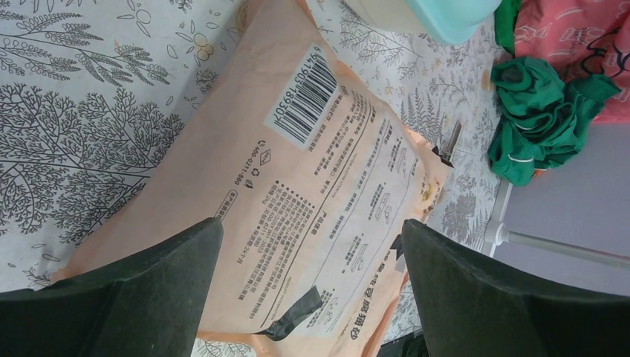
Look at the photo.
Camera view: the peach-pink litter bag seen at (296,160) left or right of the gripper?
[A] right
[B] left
[B] left
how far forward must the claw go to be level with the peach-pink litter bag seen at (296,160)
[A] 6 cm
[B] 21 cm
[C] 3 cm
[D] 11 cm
[A] 6 cm
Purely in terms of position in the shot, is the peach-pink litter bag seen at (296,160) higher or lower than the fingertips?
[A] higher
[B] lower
[A] higher
